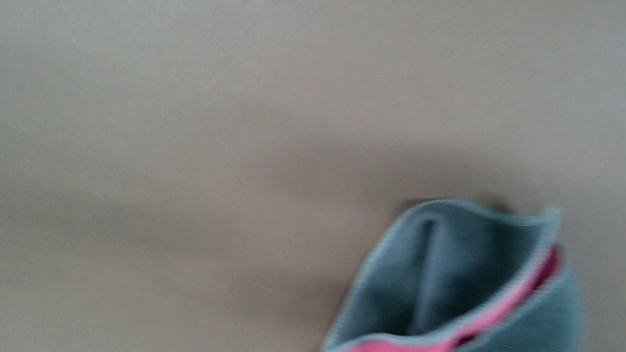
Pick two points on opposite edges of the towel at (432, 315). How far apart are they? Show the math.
Actual size ≈ 14.8 cm
Edges: (342, 306), (580, 330)
Size in pixels = sqrt((580 - 342)^2 + (330 - 306)^2) = 239 px
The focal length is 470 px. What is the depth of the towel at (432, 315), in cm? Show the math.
Depth = focal length * actual size / size in pixels = 470 * 14.8 / 239 = 29.1 cm
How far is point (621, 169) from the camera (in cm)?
28.2
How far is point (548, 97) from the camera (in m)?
0.270
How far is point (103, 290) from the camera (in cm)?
30.1
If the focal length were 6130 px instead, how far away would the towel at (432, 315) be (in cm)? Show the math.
Depth = focal length * actual size / size in pixels = 6130 * 14.8 / 239 = 379.6 cm
